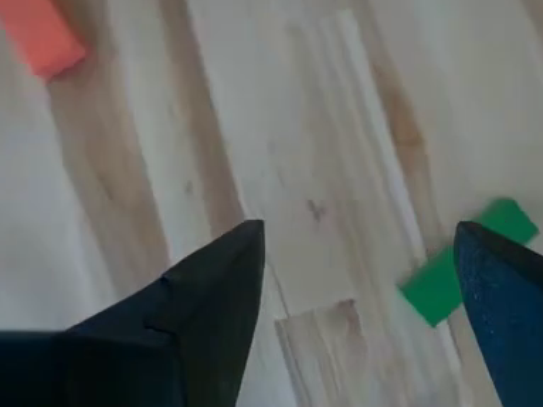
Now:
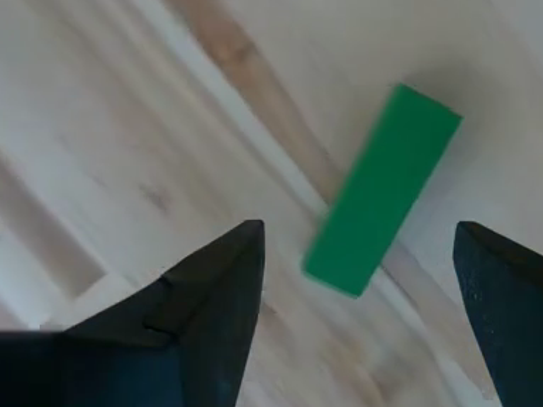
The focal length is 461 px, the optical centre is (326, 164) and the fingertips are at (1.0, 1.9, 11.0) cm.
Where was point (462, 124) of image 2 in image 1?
[539, 235]
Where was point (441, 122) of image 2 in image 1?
[526, 229]
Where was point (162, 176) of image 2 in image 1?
[326, 200]
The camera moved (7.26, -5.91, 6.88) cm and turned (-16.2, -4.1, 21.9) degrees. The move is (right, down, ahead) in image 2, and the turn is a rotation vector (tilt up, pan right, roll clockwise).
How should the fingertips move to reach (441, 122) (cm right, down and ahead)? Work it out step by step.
Same point in image 1: (526, 229)
Lens distortion: small
Without the rotation = (526, 229) rotated by (16.2, 4.1, -21.9) degrees = (556, 10)
Parallax in x = 556 - 441 = 115 px
Pixels from centre = 556 - 326 = 230 px
Depth = (focal length · move right - pixels from centre · move ahead) / parallax = (461 · 7.26 - 230 · 6.88) / 115 = (3346.86 - 1582.4) / 115 = 1764.46 / 115 = 15.3 cm
Right of the camera = (x - centre x) · depth / focal length = (441 - 326) · 15.3 / 461 = 3.8 cm
Down from the camera = (y - centre y) · depth / focal length = (122 - 164) · 15.3 / 461 = -1.4 cm
From the fingertips = (right, down, depth) - fingertips = (3.8, -1.4, 15.3) - (1.0, 1.9, 11.0) = (2.8, -3.3, 4.3) cm
Between the fingers? no
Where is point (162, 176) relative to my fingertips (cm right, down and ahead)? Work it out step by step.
Same point in image 1: (326, 200)
Lens distortion: small
Without the rotation = (326, 200) rotated by (16.2, 4.1, -21.9) degrees = (347, 62)
Parallax in x = 347 - 162 = 185 px
Pixels from centre = 347 - 326 = 21 px
Depth = (focal length · move right - pixels from centre · move ahead) / parallax = (461 · 7.26 - 21 · 6.88) / 185 = (3346.86 - 144.48) / 185 = 3202.38 / 185 = 17.3 cm
Right of the camera = (x - centre x) · depth / focal length = (162 - 326) · 17.3 / 461 = -6.2 cm
Down from the camera = (y - centre y) · depth / focal length = (176 - 164) · 17.3 / 461 = 0.5 cm
From the fingertips = (right, down, depth) - fingertips = (-6.2, 0.5, 17.3) - (1.0, 1.9, 11.0) = (-7.2, -1.4, 6.3) cm
Between the fingers? no
